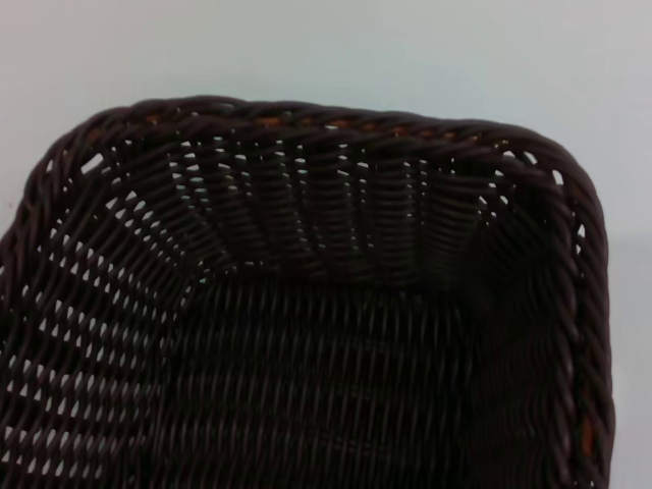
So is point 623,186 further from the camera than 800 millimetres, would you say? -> No.
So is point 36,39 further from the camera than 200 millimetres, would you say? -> Yes.
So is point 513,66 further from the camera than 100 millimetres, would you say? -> Yes.
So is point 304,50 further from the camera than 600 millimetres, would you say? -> No.
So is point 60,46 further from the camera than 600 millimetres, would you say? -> No.
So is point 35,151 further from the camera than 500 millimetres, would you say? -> No.
